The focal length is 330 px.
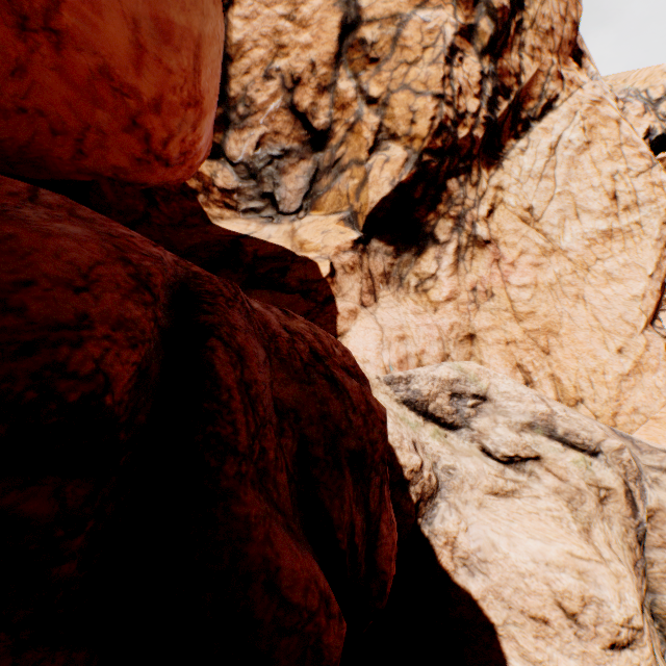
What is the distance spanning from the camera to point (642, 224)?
1555 cm

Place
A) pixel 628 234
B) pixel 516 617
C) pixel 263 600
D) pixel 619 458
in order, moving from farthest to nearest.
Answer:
pixel 628 234 → pixel 619 458 → pixel 516 617 → pixel 263 600

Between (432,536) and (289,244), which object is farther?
(289,244)

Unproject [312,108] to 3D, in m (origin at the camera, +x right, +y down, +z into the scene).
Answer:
(-0.86, -9.46, 14.05)

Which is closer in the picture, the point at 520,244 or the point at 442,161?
the point at 442,161

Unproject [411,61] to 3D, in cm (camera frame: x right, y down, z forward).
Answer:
(305, -1051, 1291)

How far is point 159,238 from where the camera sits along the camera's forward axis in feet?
34.0

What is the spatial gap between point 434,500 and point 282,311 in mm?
5309

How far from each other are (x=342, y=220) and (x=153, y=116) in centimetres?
849

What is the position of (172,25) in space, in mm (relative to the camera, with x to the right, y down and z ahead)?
(-2093, -4004, 4336)

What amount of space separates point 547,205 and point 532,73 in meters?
6.06

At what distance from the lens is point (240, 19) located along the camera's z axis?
47.1ft

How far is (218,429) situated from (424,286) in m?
12.2

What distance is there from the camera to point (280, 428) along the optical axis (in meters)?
3.24

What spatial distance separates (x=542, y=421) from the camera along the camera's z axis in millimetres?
7520

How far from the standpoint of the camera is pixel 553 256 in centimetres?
1464

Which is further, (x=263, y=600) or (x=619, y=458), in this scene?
(x=619, y=458)

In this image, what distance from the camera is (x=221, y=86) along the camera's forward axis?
14.4 metres

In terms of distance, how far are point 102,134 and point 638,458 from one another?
12100mm

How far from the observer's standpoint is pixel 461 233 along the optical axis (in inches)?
538

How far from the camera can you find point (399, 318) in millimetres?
11750

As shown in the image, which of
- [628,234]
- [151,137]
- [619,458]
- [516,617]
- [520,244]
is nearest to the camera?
[151,137]

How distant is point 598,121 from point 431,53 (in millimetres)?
9886
